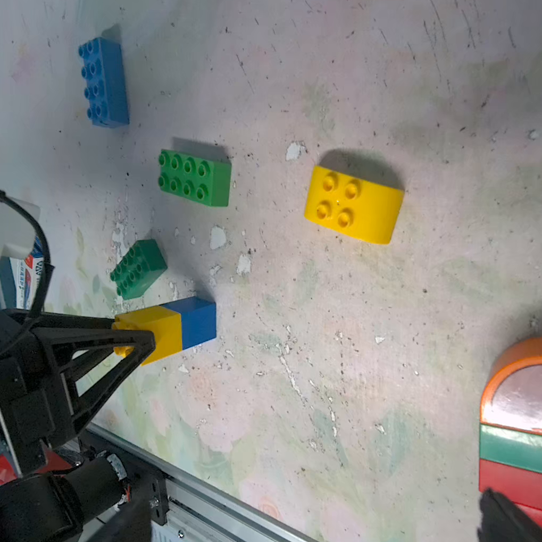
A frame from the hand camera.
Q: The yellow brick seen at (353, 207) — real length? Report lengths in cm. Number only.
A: 5.8
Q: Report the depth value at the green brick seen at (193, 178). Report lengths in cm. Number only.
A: 28.7
